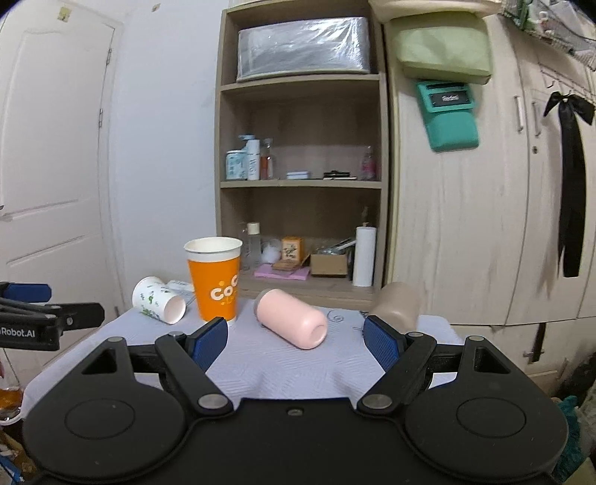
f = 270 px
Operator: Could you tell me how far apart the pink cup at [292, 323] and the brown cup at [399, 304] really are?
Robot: roughly 14.8 cm
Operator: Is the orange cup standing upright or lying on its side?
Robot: Standing upright
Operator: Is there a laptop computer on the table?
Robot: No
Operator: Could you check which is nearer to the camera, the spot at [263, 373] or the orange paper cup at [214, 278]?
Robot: Looks like the spot at [263, 373].
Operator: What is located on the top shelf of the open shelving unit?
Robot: A large silver-grey wrapped package is on the top shelf.
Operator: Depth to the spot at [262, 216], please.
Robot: It's about 104.3 cm away.
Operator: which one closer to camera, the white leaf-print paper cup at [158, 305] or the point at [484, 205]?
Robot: It's the white leaf-print paper cup.
